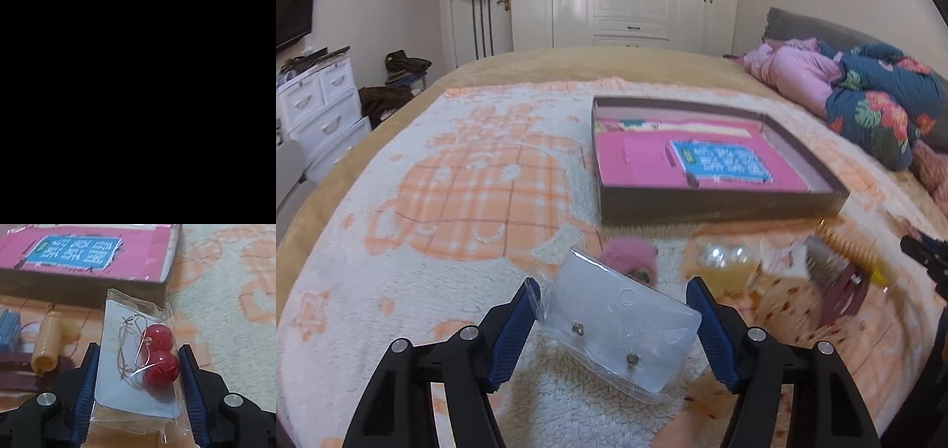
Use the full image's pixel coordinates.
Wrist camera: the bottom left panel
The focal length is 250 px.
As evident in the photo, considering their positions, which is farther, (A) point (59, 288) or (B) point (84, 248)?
(B) point (84, 248)

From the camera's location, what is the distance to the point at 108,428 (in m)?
0.15

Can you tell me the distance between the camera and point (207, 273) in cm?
28.0

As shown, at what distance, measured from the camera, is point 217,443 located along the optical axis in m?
0.07

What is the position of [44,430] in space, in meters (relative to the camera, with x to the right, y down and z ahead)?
(-0.027, 0.029, 0.069)

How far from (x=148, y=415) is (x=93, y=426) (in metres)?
0.06

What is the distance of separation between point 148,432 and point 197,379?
7.2 cm

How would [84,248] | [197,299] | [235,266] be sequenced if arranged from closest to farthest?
1. [197,299]
2. [235,266]
3. [84,248]

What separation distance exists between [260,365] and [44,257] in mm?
288

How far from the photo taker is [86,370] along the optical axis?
0.10 metres

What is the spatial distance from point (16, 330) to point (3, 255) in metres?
0.20

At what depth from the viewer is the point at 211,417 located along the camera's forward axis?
0.08 m

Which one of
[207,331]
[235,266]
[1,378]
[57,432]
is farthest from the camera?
[235,266]

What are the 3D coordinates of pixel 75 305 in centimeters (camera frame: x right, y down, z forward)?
(-6.3, -2.9, 24.8)

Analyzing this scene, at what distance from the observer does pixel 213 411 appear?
0.08 meters

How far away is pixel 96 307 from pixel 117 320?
0.376 feet

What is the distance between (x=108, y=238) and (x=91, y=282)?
154 millimetres

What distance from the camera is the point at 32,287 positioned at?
0.24 meters

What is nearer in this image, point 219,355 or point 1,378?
point 1,378

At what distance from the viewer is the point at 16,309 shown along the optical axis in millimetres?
244

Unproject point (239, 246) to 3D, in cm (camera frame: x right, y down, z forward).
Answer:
(14.6, -12.4, 32.5)

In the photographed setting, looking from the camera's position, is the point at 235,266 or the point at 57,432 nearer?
the point at 57,432

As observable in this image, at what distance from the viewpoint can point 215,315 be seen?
0.748ft
